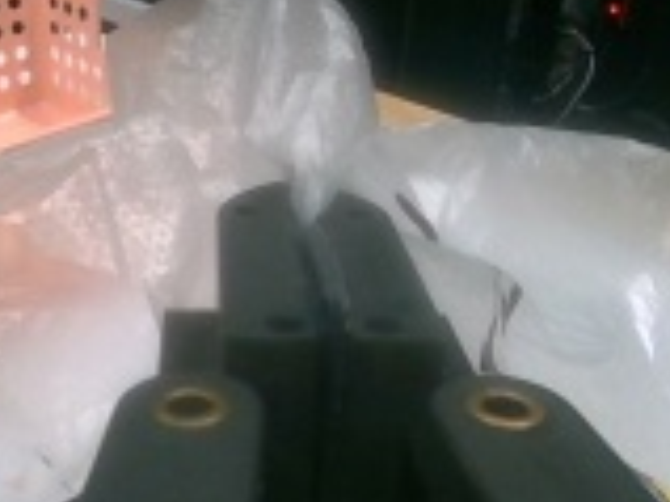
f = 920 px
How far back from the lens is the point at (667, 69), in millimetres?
approx. 1981 millimetres
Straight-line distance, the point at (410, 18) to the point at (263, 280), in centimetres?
approx. 154.9 centimetres
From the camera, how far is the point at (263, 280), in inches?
approx. 3.6 inches
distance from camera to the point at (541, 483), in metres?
approx. 0.067 metres
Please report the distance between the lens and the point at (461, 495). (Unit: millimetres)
approx. 68 millimetres
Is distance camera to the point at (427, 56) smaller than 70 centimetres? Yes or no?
no
